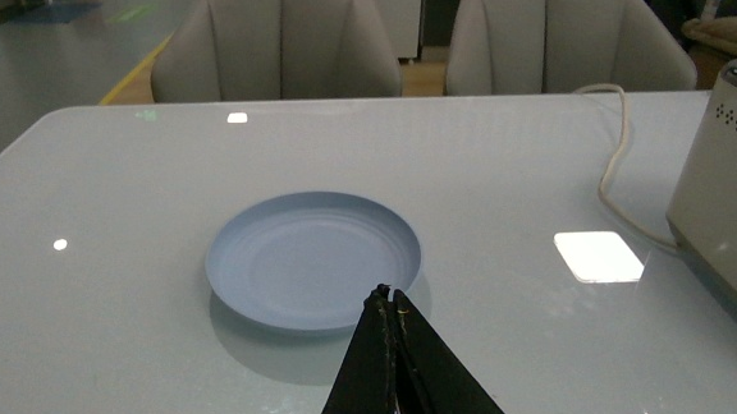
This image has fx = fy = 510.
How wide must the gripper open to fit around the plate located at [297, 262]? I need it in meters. I'd estimate 0.193 meters.
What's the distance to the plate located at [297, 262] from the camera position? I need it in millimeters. Approximately 492 millimeters.
